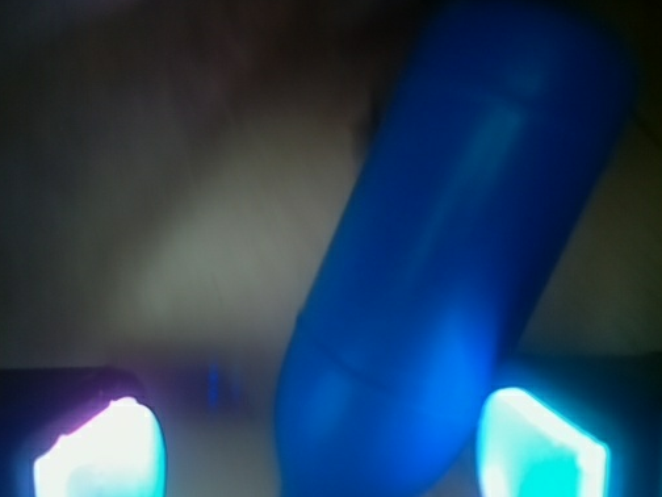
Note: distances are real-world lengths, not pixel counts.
How far are the point at (653, 192) and the point at (268, 234) from each other? No need to be exact. -> 8 cm or so.
Where in the image do you see a blue bottle, and how far from the camera (in cm)? -> (455, 276), 6 cm
